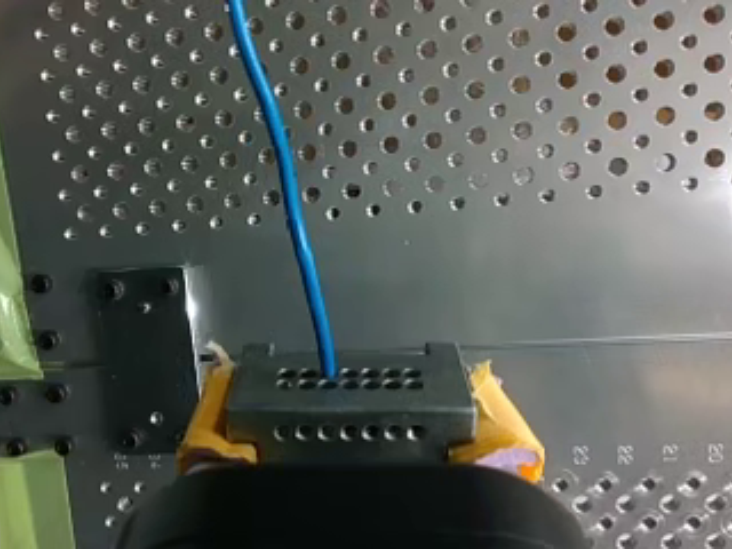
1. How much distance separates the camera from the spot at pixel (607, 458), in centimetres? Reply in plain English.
Roughly 33.4 cm.
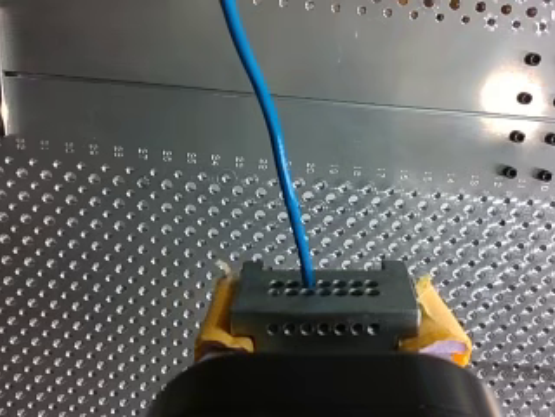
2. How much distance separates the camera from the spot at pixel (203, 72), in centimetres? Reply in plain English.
Roughly 42.4 cm.
